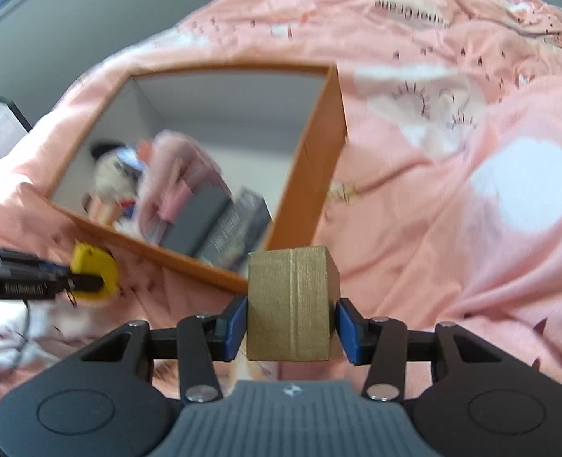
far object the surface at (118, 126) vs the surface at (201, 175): surface at (118, 126)
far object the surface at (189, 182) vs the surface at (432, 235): surface at (189, 182)
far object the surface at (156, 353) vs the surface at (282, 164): surface at (282, 164)
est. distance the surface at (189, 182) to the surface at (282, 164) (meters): 0.120
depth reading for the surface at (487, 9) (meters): 0.454
